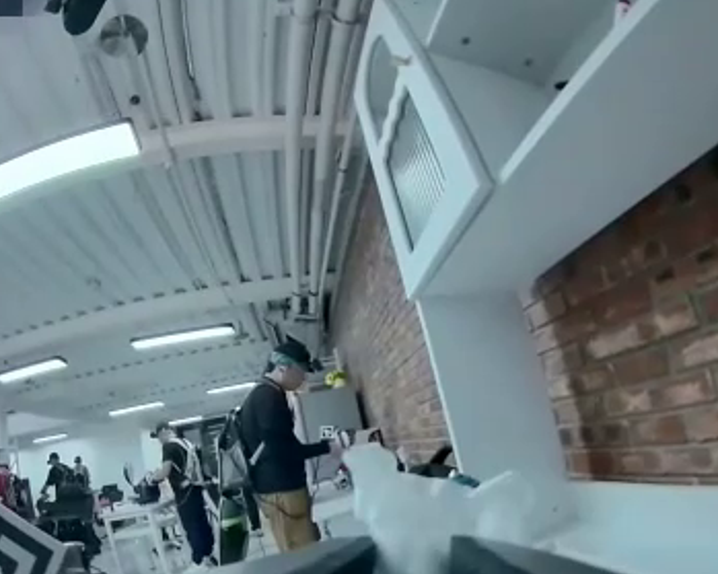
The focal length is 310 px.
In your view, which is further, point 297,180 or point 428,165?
point 297,180

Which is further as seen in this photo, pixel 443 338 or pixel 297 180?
pixel 297 180

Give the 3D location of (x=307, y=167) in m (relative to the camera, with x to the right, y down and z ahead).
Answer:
(-0.371, -0.852, 2.298)

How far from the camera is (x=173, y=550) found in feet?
8.158

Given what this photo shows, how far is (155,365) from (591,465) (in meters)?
4.781

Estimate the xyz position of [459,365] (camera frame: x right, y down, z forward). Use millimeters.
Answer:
(182, 137, 532)

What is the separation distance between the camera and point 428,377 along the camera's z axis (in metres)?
1.255

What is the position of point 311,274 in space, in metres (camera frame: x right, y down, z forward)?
(-0.423, -0.116, 2.888)

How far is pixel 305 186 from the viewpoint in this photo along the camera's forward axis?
7.291ft

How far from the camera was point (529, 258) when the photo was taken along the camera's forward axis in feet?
1.646

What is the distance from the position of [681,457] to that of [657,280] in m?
0.298

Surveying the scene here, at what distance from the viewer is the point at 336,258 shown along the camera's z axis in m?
2.891

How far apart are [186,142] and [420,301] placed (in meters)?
1.750

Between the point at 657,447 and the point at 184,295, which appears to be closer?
the point at 657,447

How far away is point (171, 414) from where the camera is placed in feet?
12.121

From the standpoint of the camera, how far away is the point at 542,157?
295 mm

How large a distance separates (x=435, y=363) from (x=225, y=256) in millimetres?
2741

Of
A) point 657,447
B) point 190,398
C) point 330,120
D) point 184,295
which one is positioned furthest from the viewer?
point 190,398

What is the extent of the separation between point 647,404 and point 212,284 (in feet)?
11.359

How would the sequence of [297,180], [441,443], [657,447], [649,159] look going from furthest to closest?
1. [297,180]
2. [441,443]
3. [657,447]
4. [649,159]

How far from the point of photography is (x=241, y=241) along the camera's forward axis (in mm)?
2805

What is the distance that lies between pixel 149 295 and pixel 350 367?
222.2cm

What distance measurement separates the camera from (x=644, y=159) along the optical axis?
0.949 ft
